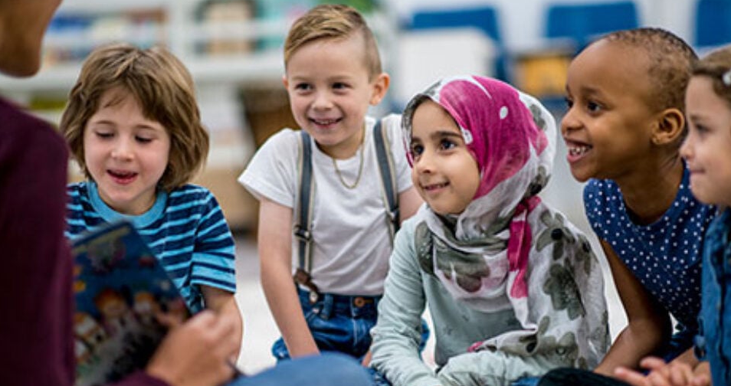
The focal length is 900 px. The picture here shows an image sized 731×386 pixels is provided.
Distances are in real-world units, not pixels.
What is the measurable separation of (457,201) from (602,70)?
0.96 feet

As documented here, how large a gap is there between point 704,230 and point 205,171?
3805 mm

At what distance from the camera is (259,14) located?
5504 mm

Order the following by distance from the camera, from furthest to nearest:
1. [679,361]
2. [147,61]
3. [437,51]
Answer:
1. [437,51]
2. [147,61]
3. [679,361]

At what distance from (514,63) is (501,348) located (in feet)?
12.7

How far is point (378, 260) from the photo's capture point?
1.72 meters

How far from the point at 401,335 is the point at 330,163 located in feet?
1.38

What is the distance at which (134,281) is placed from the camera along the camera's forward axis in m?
0.93

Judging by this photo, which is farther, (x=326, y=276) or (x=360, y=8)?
(x=360, y=8)

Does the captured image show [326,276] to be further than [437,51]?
No

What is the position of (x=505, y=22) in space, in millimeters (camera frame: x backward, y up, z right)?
(-5920, 1121, 920)

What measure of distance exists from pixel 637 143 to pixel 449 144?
0.28 m

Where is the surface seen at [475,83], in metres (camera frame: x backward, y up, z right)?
(-1.41, 0.17, 0.17)

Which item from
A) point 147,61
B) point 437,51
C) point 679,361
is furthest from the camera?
point 437,51

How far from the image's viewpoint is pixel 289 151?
1.74 m

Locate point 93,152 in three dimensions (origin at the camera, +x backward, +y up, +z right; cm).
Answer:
(-145, 6, -43)

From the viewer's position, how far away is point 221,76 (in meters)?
5.14

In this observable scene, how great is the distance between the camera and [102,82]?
1.44 metres

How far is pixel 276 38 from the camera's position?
17.2ft

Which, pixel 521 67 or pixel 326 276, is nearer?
pixel 326 276

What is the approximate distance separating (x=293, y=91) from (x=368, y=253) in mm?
339

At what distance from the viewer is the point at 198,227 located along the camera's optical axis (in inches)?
59.0

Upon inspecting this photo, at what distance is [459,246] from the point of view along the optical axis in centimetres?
140
